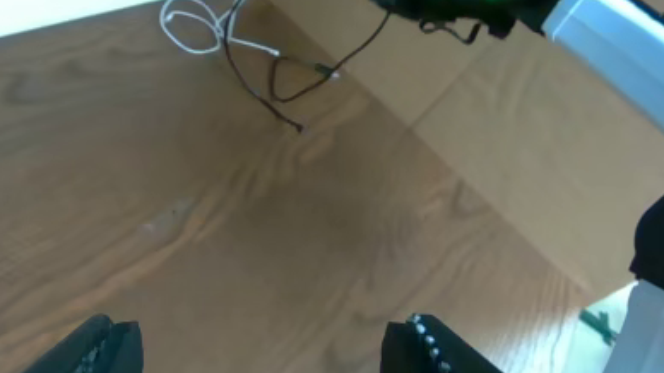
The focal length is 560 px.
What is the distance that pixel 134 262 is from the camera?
55.6cm

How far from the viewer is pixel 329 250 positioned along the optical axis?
2.353ft

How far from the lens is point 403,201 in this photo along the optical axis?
2.833ft

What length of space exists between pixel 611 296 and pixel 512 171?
251mm

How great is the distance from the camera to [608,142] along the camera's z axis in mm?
858

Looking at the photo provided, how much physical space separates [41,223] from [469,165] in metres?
0.69

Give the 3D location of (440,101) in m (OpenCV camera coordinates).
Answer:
(0.179, -0.144, 0.955)

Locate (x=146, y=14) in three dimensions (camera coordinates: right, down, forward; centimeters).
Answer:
(-28.3, -26.2, 80.4)

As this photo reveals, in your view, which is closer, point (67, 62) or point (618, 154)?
point (67, 62)

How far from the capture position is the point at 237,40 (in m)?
0.89

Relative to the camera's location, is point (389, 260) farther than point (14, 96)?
Yes

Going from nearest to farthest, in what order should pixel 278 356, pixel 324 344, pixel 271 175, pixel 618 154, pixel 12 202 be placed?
pixel 12 202
pixel 278 356
pixel 324 344
pixel 271 175
pixel 618 154

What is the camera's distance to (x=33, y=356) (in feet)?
1.48

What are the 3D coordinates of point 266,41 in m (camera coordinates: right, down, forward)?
(-0.114, -0.247, 0.929)

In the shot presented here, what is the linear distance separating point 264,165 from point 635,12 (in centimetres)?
45.3

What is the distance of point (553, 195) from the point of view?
933 millimetres

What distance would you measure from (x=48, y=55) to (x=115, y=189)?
21.2cm

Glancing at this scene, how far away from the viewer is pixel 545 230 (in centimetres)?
96.4

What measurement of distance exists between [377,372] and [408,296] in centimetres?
12.7

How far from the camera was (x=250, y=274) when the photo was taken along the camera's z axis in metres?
0.63

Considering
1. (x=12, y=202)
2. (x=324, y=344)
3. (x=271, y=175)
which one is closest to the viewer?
(x=12, y=202)

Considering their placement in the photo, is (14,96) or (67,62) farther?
(67,62)

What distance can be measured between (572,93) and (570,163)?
4.38 inches
